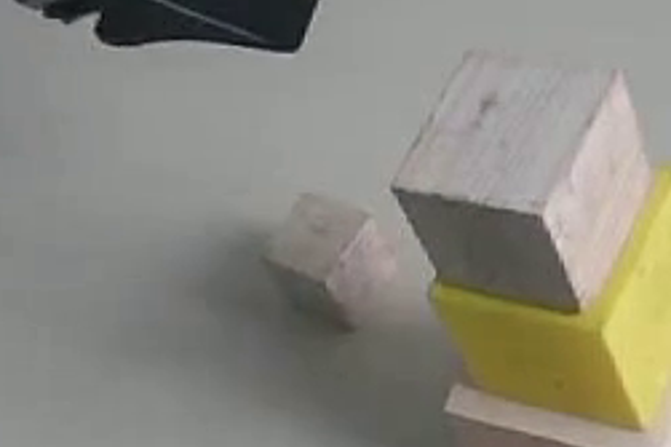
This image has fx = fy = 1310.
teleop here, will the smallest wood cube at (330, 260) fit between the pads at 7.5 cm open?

Yes.

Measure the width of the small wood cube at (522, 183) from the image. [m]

Roughly 0.071 m.

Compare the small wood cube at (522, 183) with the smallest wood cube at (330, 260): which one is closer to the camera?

The nearer one is the small wood cube.

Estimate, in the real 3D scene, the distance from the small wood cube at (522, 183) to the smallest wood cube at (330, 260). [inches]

Estimated: 9.1 in.

